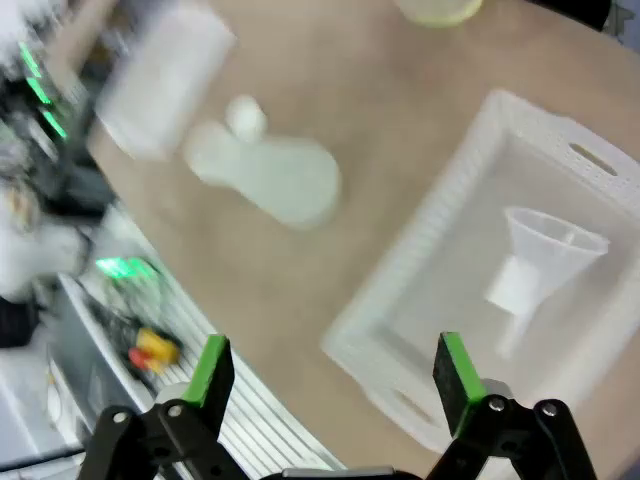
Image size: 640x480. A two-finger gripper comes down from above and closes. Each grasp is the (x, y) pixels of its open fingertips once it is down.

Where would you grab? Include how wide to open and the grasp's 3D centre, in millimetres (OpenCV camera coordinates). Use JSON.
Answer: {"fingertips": [[223, 133], [231, 198]], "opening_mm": 67, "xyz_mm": [-88, -73, 322]}

